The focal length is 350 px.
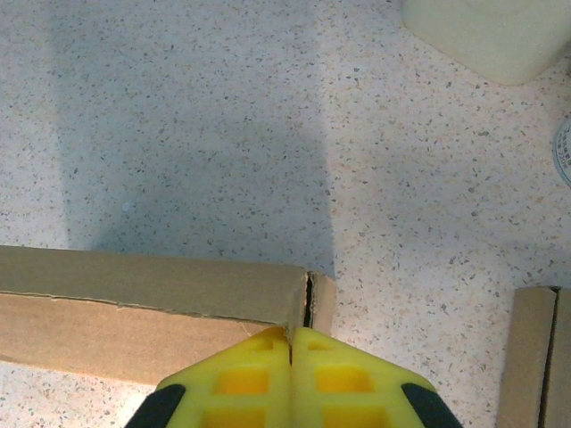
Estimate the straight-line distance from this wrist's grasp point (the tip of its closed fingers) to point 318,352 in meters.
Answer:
0.02

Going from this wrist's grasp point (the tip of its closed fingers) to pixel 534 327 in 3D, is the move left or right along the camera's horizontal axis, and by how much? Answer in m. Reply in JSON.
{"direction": "right", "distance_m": 0.134}

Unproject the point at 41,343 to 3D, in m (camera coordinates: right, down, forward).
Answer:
(-0.084, 0.043, 0.119)

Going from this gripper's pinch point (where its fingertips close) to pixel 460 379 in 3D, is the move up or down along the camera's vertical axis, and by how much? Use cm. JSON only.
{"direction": "down", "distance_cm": 6.8}

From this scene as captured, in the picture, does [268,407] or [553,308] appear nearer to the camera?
[268,407]

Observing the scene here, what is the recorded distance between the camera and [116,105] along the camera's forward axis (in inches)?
12.40

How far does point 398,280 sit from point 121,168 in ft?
0.79

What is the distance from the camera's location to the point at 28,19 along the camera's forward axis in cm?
36.1

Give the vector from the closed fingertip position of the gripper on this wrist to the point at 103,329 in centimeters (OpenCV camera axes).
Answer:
(-5.6, -0.1, 1.0)

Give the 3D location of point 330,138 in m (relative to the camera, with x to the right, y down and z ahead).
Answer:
(0.034, -0.061, 0.272)

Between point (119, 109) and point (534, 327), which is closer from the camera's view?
point (534, 327)

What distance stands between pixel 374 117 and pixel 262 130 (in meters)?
0.09

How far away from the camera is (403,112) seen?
0.27 meters

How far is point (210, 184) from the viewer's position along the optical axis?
28.1 cm

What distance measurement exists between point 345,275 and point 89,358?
0.554 ft

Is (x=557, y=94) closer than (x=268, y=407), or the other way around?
(x=268, y=407)

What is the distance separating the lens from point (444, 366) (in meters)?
0.22

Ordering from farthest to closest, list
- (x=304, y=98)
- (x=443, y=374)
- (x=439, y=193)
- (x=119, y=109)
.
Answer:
(x=119, y=109) > (x=304, y=98) > (x=439, y=193) > (x=443, y=374)

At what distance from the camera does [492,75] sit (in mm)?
254

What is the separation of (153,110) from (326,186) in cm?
17.0

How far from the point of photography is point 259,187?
0.894ft

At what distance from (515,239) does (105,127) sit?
0.34 m

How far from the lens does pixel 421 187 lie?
251 millimetres

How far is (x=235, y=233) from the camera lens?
26.7 centimetres

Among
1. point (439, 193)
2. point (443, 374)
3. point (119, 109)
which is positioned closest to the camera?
point (443, 374)

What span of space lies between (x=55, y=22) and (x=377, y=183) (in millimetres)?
362

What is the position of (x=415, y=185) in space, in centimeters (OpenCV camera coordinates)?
(9.3, -2.3, 25.2)
